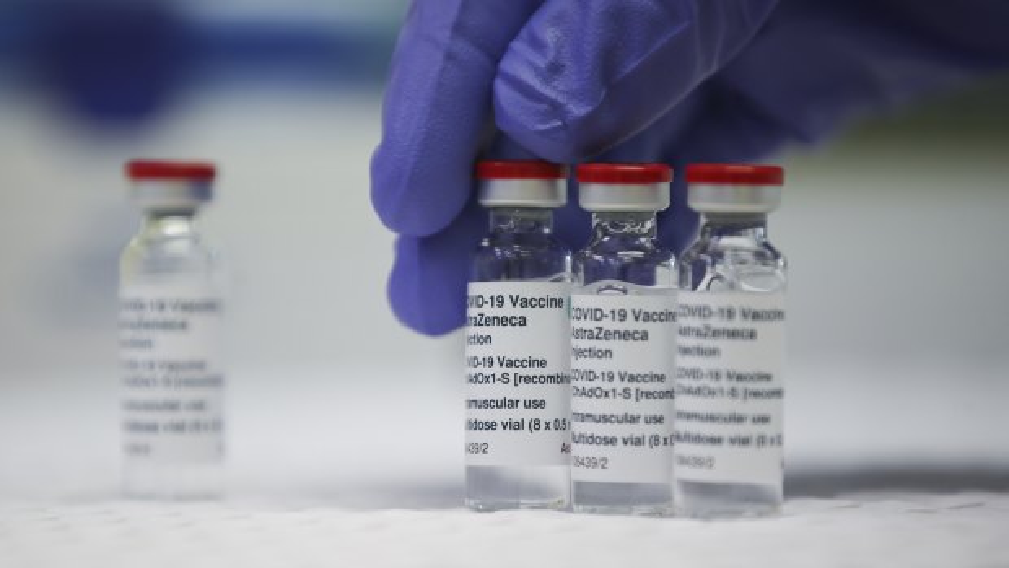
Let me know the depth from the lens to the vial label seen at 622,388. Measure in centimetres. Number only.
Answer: 34.3
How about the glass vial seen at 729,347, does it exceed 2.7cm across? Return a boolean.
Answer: false
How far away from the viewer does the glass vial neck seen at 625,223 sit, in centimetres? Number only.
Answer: 35.2
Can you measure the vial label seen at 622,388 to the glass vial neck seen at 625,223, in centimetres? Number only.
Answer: 2.6
